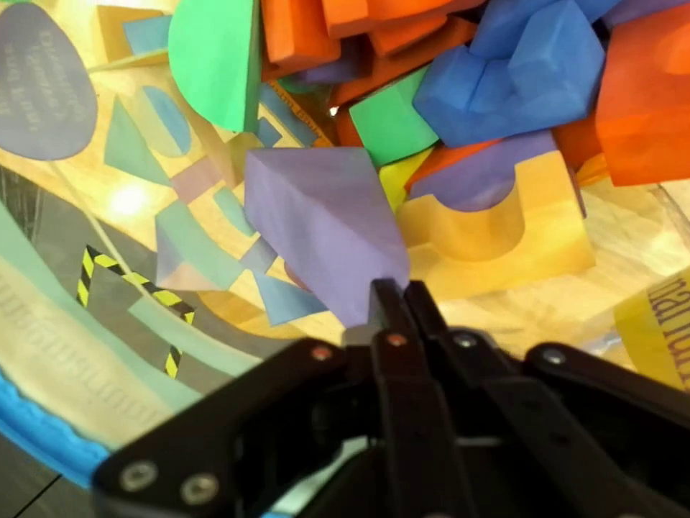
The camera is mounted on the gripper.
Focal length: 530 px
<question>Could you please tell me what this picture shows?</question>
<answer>A black gripper is reaching towards a pile of colourful toy blocks on a light wooden-looking surface.</answer>
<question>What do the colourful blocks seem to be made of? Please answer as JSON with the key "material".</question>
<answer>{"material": "foam"}</answer>
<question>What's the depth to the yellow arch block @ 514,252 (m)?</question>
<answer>The depth is 0.232 metres.</answer>
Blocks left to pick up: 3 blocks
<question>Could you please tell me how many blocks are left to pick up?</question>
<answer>There are 3 blocks left to pick up.</answer>
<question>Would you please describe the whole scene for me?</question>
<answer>Blocks in orange, blue, green, purple and yellow are heaped together on a light wooden-looking surface, with a black gripper in front of them. To the left there are printed coloured shapes and a blue edge, and a grey floor with yellow and black striped tape can be seen. Part of a yellow label with lettering shows at the right.</answer>
